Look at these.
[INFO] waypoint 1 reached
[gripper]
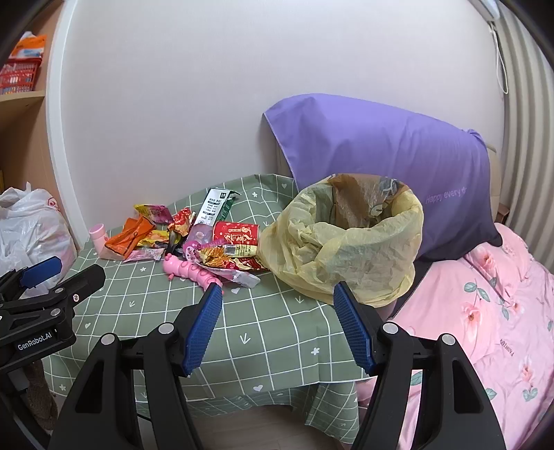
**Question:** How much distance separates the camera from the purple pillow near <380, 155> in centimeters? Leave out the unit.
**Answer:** 45.9

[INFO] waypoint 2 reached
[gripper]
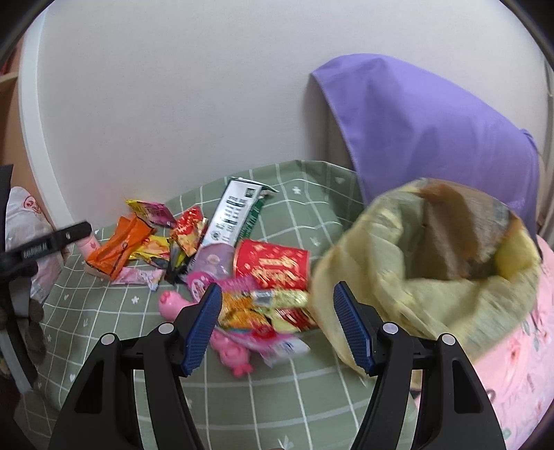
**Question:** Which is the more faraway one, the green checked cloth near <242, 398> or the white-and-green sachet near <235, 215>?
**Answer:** white-and-green sachet

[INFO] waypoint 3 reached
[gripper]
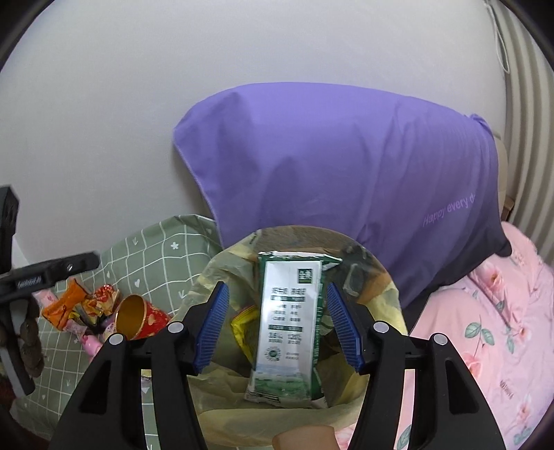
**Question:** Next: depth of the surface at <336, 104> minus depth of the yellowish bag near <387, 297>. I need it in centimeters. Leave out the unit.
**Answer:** 15.5

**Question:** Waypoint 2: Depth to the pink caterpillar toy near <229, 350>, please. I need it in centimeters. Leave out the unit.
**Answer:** 19.6

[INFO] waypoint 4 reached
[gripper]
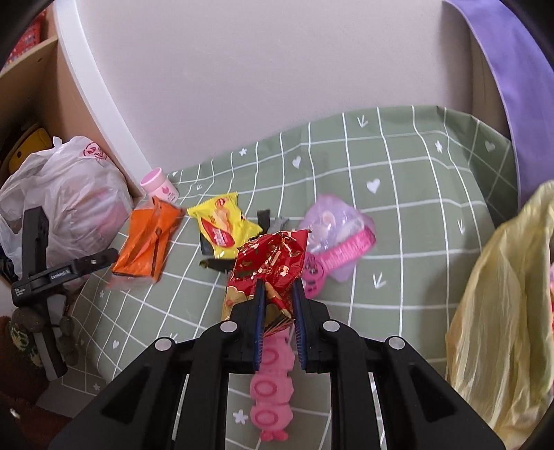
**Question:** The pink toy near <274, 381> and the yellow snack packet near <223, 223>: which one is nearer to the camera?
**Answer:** pink toy

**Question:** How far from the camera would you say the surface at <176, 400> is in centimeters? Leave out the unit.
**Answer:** 4.9

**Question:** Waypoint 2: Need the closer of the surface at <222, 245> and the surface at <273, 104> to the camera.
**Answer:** surface at <222, 245>

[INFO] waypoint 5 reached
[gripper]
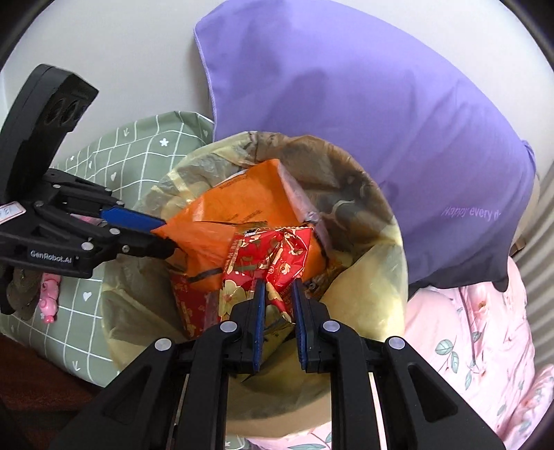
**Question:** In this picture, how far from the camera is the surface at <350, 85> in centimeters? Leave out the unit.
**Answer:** 18.7

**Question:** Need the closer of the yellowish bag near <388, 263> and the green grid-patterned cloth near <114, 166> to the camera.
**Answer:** yellowish bag

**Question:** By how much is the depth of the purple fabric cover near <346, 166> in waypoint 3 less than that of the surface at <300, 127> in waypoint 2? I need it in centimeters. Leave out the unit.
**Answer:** 5.7

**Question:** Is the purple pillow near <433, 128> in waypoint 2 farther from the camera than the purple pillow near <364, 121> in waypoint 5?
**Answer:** yes

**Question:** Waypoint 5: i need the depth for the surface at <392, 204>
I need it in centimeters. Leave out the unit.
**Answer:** 30.4

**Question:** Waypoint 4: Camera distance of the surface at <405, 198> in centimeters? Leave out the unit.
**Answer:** 18.4

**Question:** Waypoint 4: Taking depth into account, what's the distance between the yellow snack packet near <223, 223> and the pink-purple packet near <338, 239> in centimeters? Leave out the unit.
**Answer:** 13.6

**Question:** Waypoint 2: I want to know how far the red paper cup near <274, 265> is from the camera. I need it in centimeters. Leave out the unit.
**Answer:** 23.9

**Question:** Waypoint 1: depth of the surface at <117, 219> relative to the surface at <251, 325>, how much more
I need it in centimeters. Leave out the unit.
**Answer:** 22.2

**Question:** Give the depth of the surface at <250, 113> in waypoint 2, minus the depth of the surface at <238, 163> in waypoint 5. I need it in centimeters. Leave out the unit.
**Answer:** 12.4

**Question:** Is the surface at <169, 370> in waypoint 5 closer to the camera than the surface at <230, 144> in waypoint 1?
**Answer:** yes

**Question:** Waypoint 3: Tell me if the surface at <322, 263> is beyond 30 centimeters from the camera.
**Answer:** no

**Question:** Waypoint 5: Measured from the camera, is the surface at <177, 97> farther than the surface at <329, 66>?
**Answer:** yes

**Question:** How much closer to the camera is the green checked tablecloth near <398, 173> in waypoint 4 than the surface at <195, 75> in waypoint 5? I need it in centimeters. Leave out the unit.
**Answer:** 7.1

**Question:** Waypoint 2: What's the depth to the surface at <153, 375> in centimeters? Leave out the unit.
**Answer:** 4.7

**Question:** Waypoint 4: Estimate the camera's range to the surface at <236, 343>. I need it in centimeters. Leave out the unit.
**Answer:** 7.2

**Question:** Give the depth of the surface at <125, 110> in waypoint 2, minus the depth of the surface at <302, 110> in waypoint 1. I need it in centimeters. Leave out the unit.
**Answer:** -19.3

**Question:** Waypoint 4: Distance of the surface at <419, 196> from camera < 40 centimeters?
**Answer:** yes

